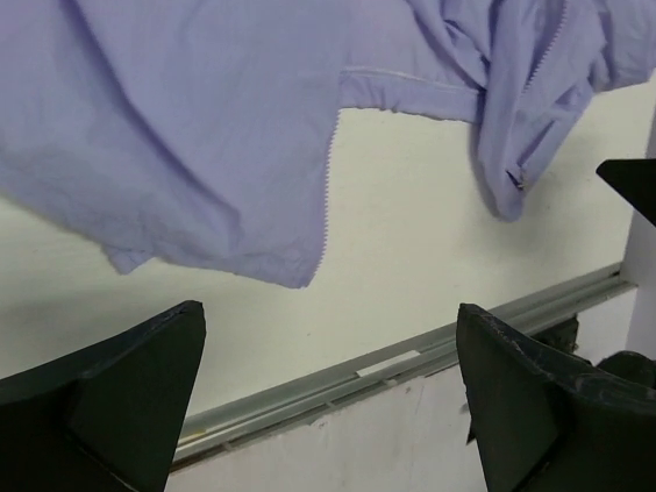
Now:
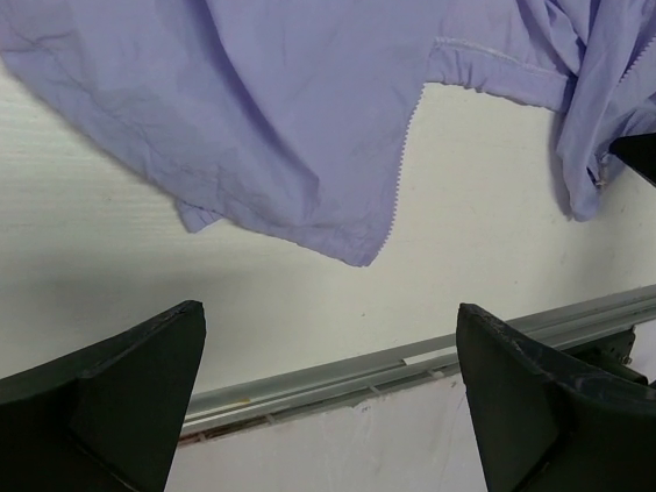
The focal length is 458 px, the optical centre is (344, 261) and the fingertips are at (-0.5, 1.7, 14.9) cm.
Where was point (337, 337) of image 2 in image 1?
[286, 359]
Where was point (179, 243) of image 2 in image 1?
[114, 285]
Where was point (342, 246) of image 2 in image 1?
[277, 271]
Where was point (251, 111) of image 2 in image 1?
[166, 155]
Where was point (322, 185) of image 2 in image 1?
[244, 217]
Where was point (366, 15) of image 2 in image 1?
[272, 53]
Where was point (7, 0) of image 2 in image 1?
out of view
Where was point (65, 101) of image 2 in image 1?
out of view
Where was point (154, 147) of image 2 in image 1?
[71, 198]
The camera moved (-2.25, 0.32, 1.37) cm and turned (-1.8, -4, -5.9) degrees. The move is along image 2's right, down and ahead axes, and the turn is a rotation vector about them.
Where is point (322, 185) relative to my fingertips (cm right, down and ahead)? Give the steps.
Match in image 1: (244, 217)
Lens distortion: small
With the camera's turn undone = (244, 217) rotated by (1.8, 4, 5.9) degrees = (282, 195)
Shift in x = 282 - 322 = -40 px
Pixels from centre = 282 - 344 = -62 px
Depth = (focal length * move right - pixels from centre * move ahead) / shift = (458 * (-2.25) - (-62) * 1.37) / (-40) = (-1030.5 - (-84.94)) / (-40) = -945.56 / (-40) = 23.6 cm
Right of the camera = (x - centre x) * depth / focal length = (322 - 344) * 23.6 / 458 = -1.1 cm
Down from the camera = (y - centre y) * depth / focal length = (185 - 261) * 23.6 / 458 = -3.9 cm
Offset = (right, down, depth) - fingertips = (-1.1, -3.9, 23.6) - (-0.5, 1.7, 14.9) = (-0.6, -5.6, 8.7) cm
Between the fingers? no
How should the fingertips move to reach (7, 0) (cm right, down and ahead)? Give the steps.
Match in image 1: out of view, so can't triangulate
Depth: about 14.9 cm
Right of the camera: about -11.1 cm
Down from the camera: about -8.6 cm
Offset = (right, down, depth) - fingertips = (-11.1, -8.6, 14.9) - (-0.5, 1.7, 14.9) = (-10.6, -10.3, 0.0) cm
Between the fingers? no
